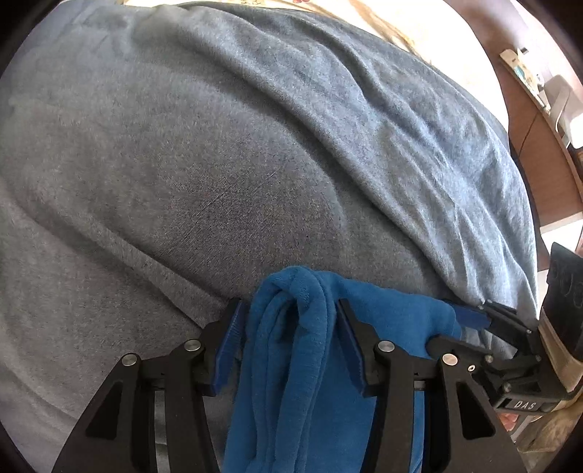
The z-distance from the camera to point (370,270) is 13 centimetres.
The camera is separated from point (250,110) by 11 centimetres.
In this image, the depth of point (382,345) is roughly 7 centimetres.
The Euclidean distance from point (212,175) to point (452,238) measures 18 centimetres.
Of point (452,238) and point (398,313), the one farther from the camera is point (452,238).
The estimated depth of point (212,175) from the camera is 10 centimetres.
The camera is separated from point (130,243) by 8 centimetres.
